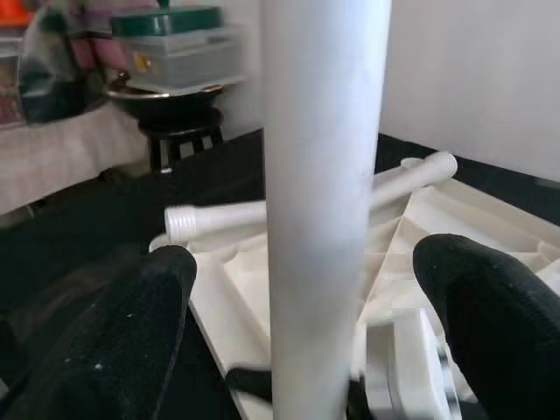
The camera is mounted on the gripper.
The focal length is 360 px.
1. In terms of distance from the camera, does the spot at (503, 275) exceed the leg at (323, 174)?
No
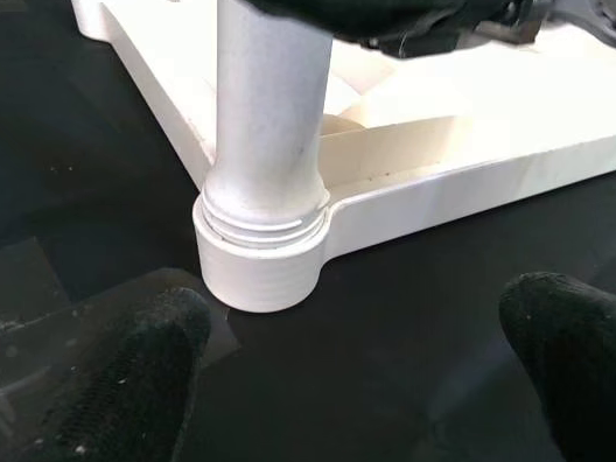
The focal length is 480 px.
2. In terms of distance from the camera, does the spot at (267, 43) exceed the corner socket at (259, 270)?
No
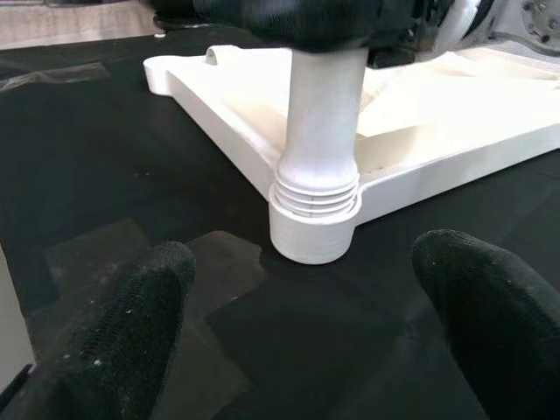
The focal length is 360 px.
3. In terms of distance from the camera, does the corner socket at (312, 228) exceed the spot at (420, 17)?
Yes
